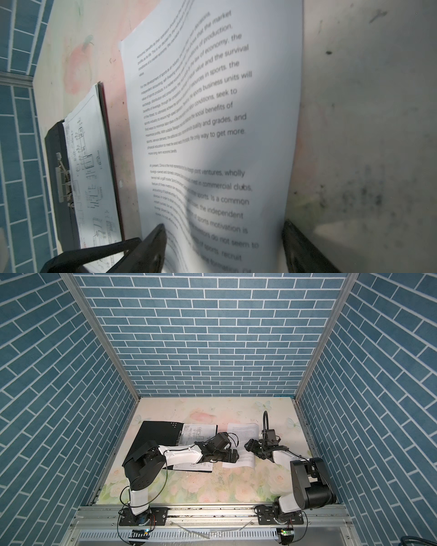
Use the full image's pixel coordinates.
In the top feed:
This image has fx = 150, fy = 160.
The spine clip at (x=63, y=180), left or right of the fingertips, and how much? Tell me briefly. From here, 353 mm to the left.
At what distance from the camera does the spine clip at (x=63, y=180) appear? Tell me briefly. The camera is 344 mm from the spine clip at (x=63, y=180).
